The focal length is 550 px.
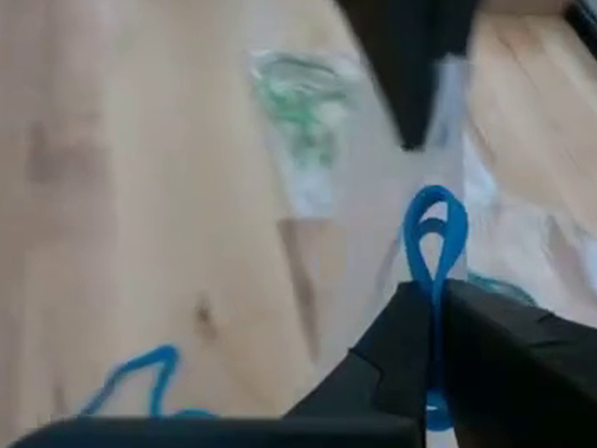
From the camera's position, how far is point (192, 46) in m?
0.42

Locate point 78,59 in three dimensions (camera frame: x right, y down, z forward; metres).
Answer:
(-0.148, -0.113, 0.393)

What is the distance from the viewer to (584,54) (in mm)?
510

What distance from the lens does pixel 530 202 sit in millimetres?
381

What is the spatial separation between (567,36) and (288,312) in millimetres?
431

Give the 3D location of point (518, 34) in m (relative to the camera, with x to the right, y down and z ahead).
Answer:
(0.218, -0.187, 0.508)

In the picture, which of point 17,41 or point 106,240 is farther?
point 17,41

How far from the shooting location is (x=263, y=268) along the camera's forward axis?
0.32 metres

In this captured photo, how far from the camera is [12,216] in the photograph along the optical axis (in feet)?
1.04

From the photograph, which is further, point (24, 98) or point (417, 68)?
point (24, 98)

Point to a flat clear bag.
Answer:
(303, 88)

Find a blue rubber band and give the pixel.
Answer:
(434,231)

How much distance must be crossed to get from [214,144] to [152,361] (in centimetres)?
14.9

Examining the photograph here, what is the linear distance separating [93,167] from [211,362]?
142mm

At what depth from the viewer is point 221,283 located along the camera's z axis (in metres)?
0.31

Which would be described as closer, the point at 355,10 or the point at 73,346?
the point at 355,10

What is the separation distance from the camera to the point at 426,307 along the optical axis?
0.296ft

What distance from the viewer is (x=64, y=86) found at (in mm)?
377

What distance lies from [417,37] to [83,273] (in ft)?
0.79
